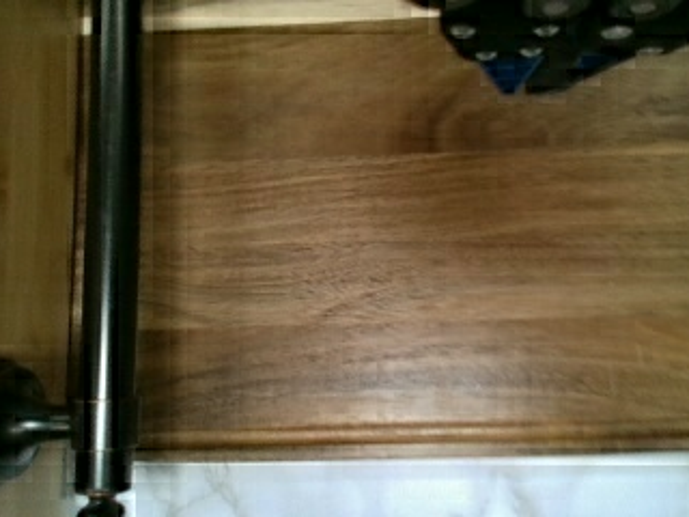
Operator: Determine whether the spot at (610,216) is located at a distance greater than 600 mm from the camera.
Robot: no
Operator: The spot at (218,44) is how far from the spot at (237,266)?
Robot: approximately 119 mm
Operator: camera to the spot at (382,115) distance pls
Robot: approximately 344 mm
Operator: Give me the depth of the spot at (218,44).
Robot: approximately 359 mm
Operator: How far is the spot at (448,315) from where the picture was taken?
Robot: approximately 326 mm
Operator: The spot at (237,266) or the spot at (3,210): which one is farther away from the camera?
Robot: the spot at (237,266)
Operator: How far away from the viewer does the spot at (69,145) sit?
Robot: approximately 348 mm
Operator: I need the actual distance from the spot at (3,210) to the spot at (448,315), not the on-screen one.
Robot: approximately 203 mm
